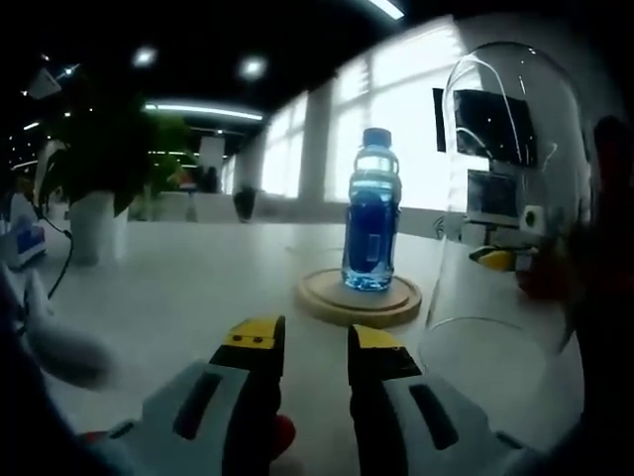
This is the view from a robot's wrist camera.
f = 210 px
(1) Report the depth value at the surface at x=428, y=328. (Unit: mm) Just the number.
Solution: 194
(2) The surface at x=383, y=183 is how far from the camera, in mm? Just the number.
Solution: 235
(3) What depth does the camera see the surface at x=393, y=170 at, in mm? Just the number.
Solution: 236
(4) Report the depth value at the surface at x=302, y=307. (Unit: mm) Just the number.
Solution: 242
